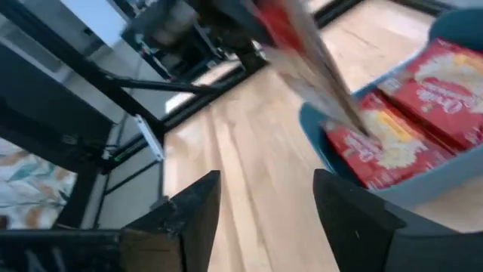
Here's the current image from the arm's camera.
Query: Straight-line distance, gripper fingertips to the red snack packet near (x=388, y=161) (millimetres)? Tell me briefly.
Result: Something like 256 mm.
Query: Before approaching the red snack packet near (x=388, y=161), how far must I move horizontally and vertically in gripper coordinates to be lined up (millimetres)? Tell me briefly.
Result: Shift 170 mm to the right and 77 mm down.
